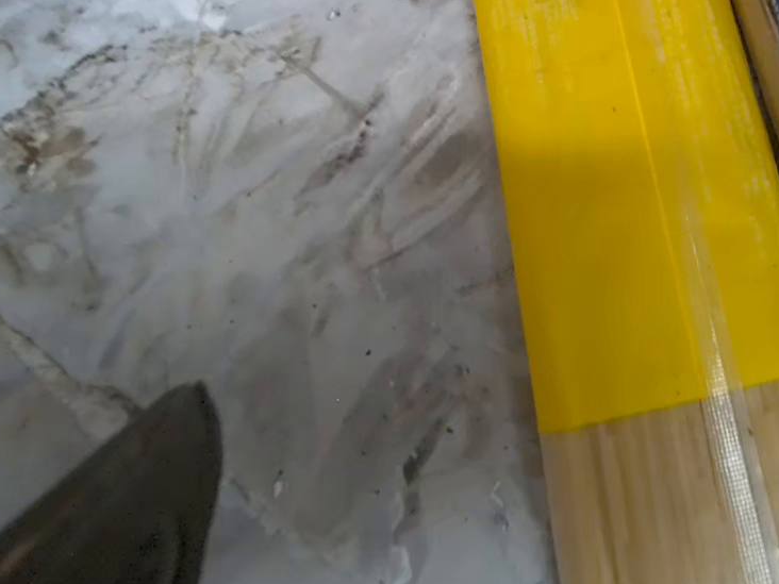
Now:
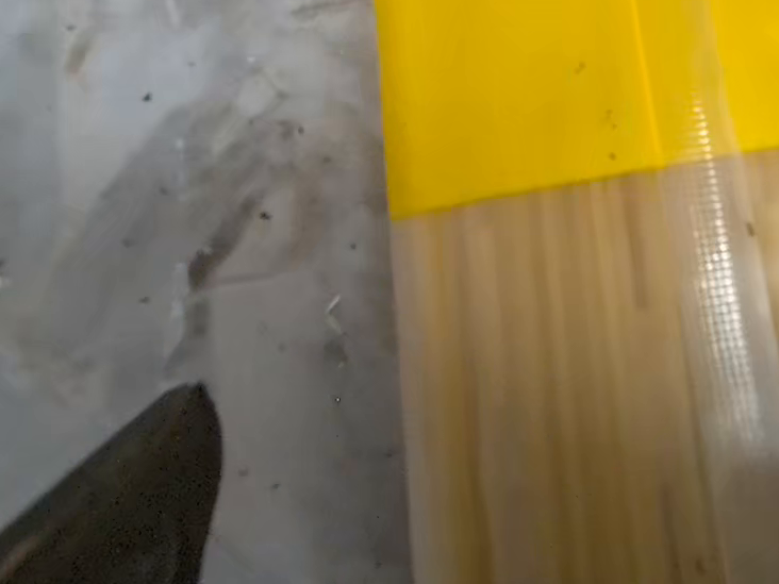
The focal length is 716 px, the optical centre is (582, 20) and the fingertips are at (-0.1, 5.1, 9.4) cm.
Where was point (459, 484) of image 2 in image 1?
out of view
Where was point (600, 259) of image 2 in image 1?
[676, 451]
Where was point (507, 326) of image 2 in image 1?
[626, 494]
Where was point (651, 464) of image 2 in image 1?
[713, 568]
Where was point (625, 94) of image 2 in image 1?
[681, 356]
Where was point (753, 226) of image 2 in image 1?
[751, 429]
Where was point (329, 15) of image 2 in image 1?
[479, 292]
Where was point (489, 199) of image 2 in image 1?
[610, 420]
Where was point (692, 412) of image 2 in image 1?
[731, 537]
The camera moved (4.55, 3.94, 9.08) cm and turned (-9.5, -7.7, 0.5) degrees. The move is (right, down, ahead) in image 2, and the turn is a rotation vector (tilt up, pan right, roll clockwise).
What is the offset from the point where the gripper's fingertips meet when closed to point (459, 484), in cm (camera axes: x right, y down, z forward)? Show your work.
Same point in image 1: out of view, so can't triangulate
Depth by eye ≈ 9.2 cm
Right of the camera ≈ -1.6 cm
Down from the camera ≈ 5.6 cm
Offset = (right, down, depth) - fingertips = (-1.6, 5.6, 9.2) - (-0.1, 5.1, 9.4) = (-1.5, 0.5, -0.2) cm
Between the fingers? yes
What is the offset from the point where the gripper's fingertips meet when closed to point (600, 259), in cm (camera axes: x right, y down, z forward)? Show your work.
Same point in image 1: (676, 451)
Lens distortion: small
With the camera's turn undone = (676, 451) rotated by (9.5, 7.7, -0.5) degrees = (768, 310)
Disparity in x = 768 - 600 = 168 px
Pixels from centre = 768 - 582 = 186 px
Depth = (focal length * move right - pixels from centre * move ahead) / disparity = (716 * 4.55 - 186 * 9.08) / 168 = (3257.8 - 1688.88) / 168 = 1568.92 / 168 = 9.3 cm
Right of the camera ≈ 0.2 cm
Down from the camera ≈ 2.9 cm
Offset = (right, down, depth) - fingertips = (0.2, 2.9, 9.3) - (-0.1, 5.1, 9.4) = (0.3, -2.2, -0.1) cm
Between the fingers? no
